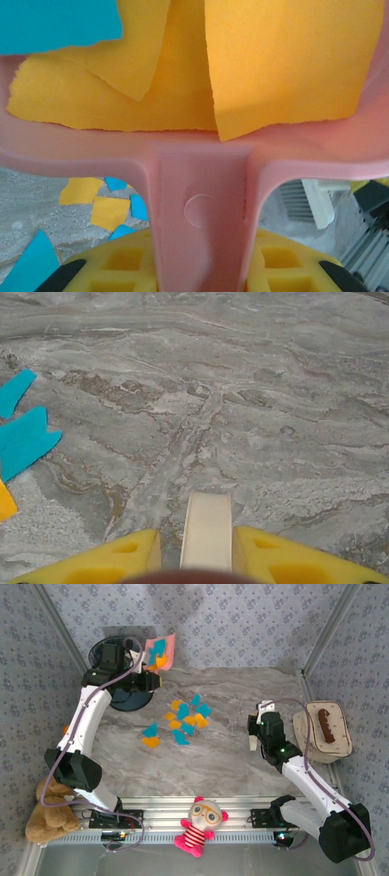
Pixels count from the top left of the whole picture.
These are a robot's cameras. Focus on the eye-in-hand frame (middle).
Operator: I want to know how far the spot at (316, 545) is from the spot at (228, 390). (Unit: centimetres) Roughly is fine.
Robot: Roughly 18 centimetres
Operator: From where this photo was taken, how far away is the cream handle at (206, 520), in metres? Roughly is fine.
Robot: Roughly 0.10 metres
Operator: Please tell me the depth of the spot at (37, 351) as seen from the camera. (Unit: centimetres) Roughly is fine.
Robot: Roughly 43 centimetres
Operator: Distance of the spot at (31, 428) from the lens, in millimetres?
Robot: Roughly 359 millimetres
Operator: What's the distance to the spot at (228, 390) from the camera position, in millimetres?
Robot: Roughly 383 millimetres
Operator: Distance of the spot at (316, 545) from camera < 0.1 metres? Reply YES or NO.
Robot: NO
